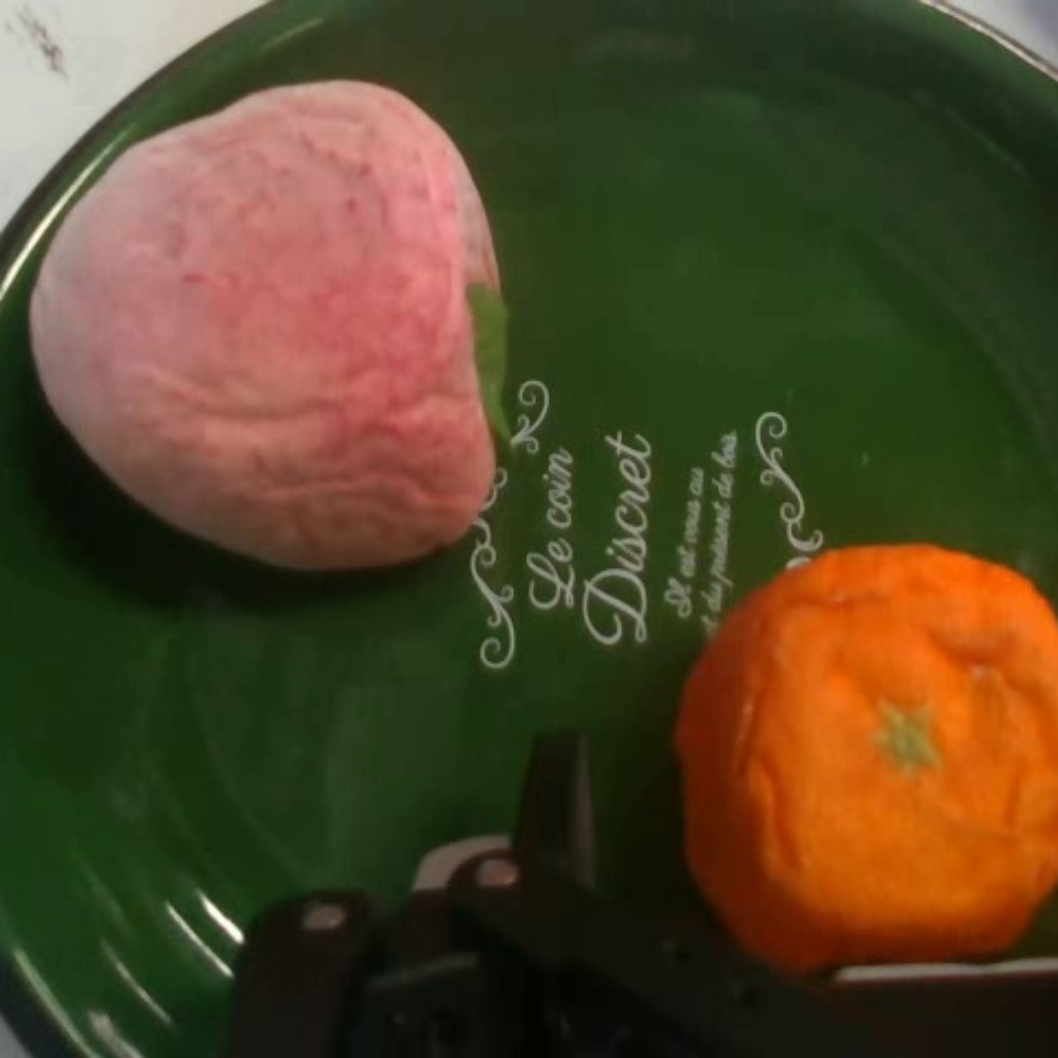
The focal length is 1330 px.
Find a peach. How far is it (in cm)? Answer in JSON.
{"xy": [265, 329], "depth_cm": 18.2}
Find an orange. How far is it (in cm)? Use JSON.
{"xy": [887, 752], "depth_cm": 17.8}
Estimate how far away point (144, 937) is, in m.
0.20
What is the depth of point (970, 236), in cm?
24.6
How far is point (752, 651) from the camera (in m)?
0.19
